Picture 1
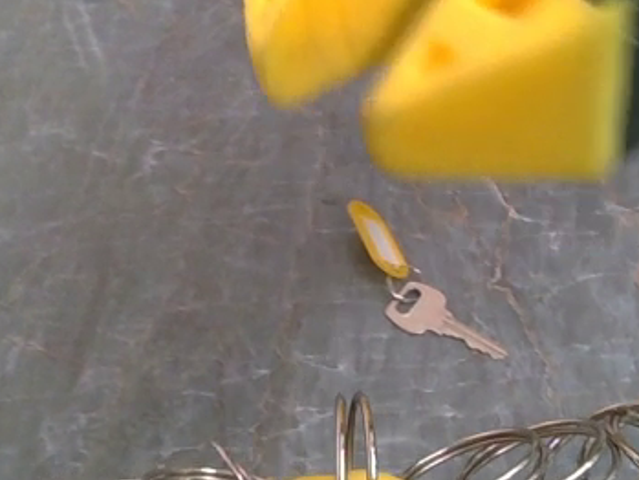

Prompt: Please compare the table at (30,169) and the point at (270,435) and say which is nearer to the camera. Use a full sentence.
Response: The table at (30,169) and the point at (270,435) differ in depth, and the closer of them is the point at (270,435).

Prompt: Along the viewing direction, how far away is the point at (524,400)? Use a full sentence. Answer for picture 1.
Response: The distance from the camera to the point at (524,400) is 0.278 m.

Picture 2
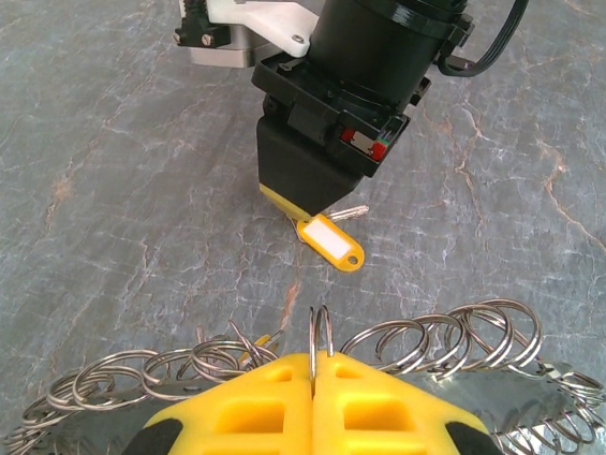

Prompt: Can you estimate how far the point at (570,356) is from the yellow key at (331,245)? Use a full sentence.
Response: The vector from the yellow key at (331,245) to the point at (570,356) has a length of 0.146 m.

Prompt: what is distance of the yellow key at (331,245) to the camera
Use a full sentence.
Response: Measured from the camera, the yellow key at (331,245) is 0.251 m away.

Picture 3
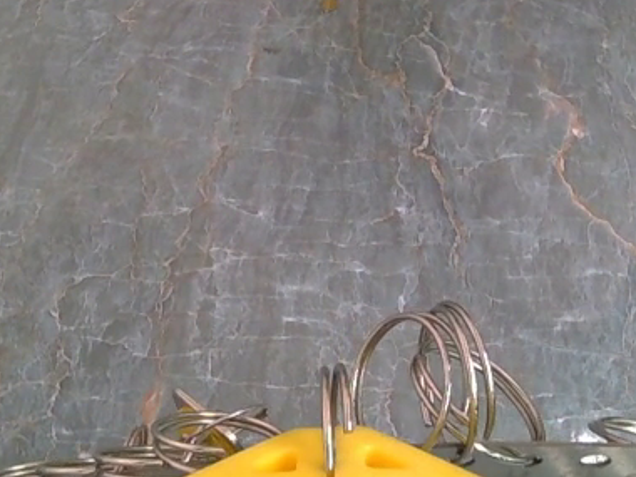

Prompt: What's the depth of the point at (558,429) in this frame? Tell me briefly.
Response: The camera depth at the point at (558,429) is 0.239 m.

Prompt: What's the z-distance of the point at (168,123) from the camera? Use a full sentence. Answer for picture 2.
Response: From the look of it, the point at (168,123) is 0.320 m from the camera.

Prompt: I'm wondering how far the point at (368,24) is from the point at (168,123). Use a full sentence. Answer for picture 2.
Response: From the point at (168,123) to the point at (368,24) it is 0.198 m.

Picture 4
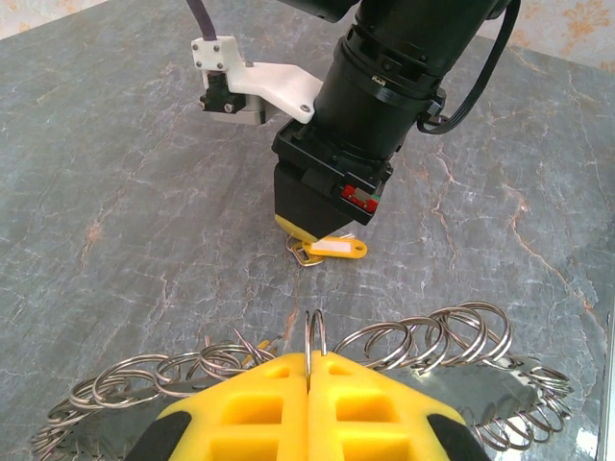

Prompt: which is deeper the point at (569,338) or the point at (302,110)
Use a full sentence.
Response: Between the point at (569,338) and the point at (302,110), the greater distance from the camera belongs to the point at (569,338).

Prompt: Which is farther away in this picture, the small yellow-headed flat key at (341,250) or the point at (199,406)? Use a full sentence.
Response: Between the small yellow-headed flat key at (341,250) and the point at (199,406), the greater distance from the camera belongs to the small yellow-headed flat key at (341,250).

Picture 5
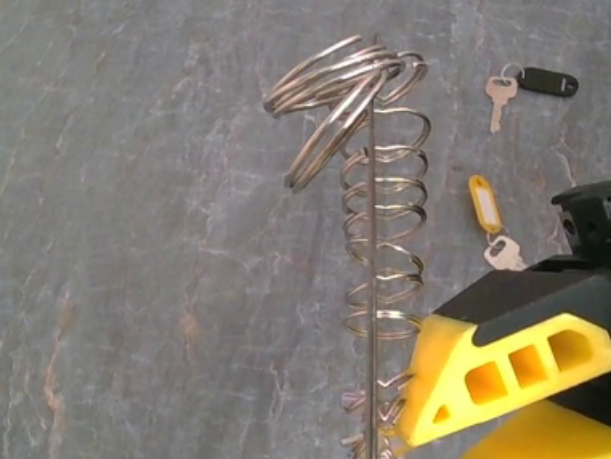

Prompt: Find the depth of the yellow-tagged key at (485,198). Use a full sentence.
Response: The camera sees the yellow-tagged key at (485,198) at a depth of 0.470 m.

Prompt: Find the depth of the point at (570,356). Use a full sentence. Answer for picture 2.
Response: From where the picture was taken, the point at (570,356) is about 0.233 m away.

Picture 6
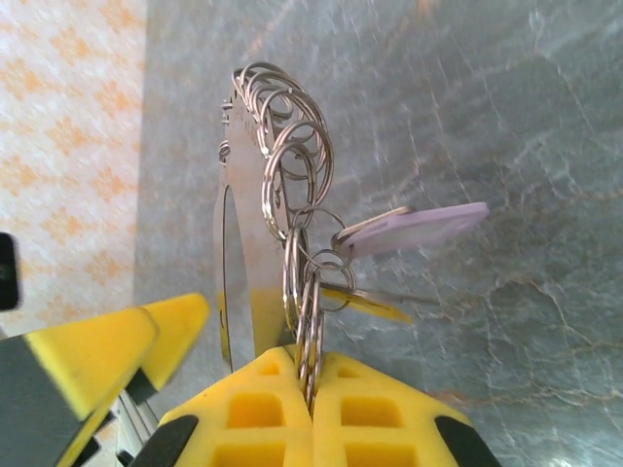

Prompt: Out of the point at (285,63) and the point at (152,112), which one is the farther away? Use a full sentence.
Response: Given the point at (285,63) and the point at (152,112), the farther one from the lens is the point at (152,112).

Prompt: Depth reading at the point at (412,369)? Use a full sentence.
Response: Measured from the camera, the point at (412,369) is 0.164 m away.

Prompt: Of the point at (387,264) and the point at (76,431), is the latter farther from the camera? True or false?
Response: false

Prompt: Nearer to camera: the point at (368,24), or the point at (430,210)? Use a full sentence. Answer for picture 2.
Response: Out of the point at (368,24) and the point at (430,210), closest to the camera is the point at (368,24).

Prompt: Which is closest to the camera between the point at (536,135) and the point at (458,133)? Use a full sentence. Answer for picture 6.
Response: Looking at the point at (536,135) and the point at (458,133), the camera sits closer to the point at (536,135).

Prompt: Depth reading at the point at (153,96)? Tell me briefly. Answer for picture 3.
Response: The depth of the point at (153,96) is 0.300 m.

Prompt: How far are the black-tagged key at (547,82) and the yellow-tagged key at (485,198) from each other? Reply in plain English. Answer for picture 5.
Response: Straight-line distance, the black-tagged key at (547,82) to the yellow-tagged key at (485,198): 0.119 m.

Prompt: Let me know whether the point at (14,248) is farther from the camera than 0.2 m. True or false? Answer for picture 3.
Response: true

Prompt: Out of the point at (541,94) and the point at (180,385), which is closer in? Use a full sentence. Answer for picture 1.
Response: Looking at the point at (541,94) and the point at (180,385), what sits nearer the lens is the point at (541,94).

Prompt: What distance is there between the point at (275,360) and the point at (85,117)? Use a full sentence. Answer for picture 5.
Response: The direct distance between the point at (275,360) and the point at (85,117) works out to 0.281 m.

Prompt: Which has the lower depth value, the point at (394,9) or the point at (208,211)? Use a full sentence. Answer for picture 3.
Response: Measured from the camera, the closer of the point at (394,9) and the point at (208,211) is the point at (208,211).

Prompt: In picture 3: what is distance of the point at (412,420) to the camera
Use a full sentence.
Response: The z-distance from the camera to the point at (412,420) is 0.234 m.

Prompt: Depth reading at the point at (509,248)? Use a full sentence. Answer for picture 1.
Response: The camera is separated from the point at (509,248) by 0.335 m.

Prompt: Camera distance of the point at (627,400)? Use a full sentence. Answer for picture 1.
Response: The distance from the camera to the point at (627,400) is 0.276 m.

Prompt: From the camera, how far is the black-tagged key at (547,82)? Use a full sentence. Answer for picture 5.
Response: Relative to the camera, the black-tagged key at (547,82) sits at a depth of 0.506 m.

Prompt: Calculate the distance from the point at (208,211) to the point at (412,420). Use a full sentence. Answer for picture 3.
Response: In the real scene, the point at (208,211) and the point at (412,420) are separated by 0.115 m, point to point.

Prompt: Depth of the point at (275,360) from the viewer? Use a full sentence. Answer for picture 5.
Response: From the look of it, the point at (275,360) is 0.456 m from the camera.

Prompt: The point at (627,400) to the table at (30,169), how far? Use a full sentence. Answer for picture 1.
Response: distance from the point at (627,400) to the table at (30,169) is roughly 0.310 m

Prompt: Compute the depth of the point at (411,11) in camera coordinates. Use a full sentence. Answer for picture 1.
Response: The photo places the point at (411,11) at a depth of 0.140 m.

